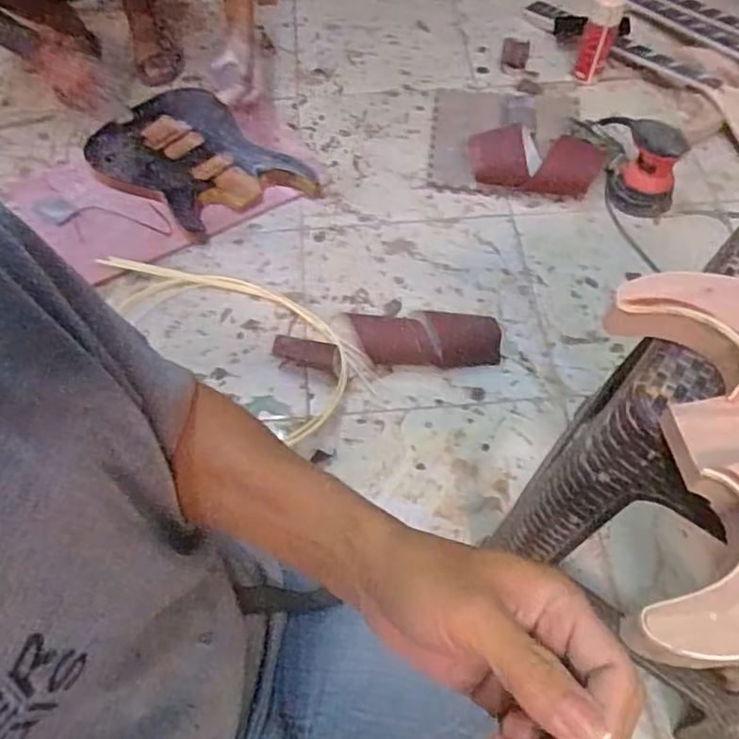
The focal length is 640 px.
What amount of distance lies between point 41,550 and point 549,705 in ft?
0.67

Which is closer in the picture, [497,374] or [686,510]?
[686,510]

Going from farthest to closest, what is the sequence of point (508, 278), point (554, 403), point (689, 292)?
point (508, 278), point (554, 403), point (689, 292)

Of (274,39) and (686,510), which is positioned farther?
(274,39)

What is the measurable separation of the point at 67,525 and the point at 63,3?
1436mm

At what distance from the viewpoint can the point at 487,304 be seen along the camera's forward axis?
1105 millimetres

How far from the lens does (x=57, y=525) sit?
258mm

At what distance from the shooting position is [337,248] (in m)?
1.18

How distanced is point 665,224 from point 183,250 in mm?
888

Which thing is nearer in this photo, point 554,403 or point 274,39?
point 554,403

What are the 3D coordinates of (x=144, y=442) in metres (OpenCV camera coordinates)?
(-0.117, 0.038, 0.334)

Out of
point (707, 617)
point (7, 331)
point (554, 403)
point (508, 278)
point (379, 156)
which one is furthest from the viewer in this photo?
point (379, 156)

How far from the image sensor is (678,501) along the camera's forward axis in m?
0.50

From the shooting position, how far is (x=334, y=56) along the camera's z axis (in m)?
1.49

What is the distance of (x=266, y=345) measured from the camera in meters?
1.07

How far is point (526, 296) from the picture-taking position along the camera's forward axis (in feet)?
3.67

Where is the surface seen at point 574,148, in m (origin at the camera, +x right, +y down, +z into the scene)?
(0.400, -0.432, 1.253)

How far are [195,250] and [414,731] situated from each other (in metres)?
0.87

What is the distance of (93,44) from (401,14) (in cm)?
71.7

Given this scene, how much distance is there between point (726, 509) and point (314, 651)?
0.36 meters

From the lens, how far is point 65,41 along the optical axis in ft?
4.25

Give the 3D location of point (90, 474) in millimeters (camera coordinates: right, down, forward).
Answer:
(-123, 47, 284)

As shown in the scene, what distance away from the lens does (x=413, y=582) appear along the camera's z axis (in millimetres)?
290
